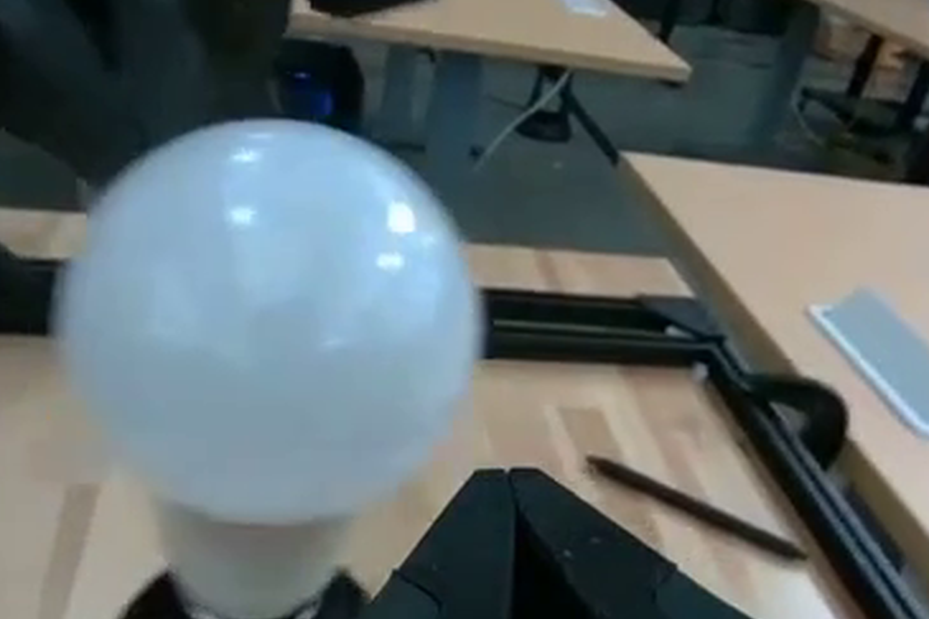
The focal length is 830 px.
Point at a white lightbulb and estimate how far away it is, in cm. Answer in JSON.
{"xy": [268, 304], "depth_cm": 10.0}
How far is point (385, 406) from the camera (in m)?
0.110
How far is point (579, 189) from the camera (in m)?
2.783
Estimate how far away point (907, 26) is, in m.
2.431
